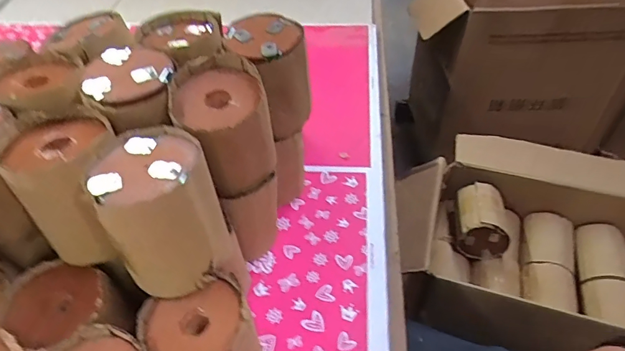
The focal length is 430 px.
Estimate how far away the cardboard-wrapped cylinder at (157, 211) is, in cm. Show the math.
Edges: (127, 132), (193, 291)
True span ≈ 13.8 cm
Span in the image = √((193 - 127)² + (291 - 132)²) = 172 px
Distance from the camera = focal length × true span / span in the image = 430 × 13.8 / 172 = 34.5 cm
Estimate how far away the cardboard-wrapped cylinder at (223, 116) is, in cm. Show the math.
Edges: (200, 57), (250, 193)
True span ≈ 13.6 cm
Span in the image = √((250 - 200)² + (193 - 57)²) = 145 px
Distance from the camera = focal length × true span / span in the image = 430 × 13.6 / 145 = 40.3 cm
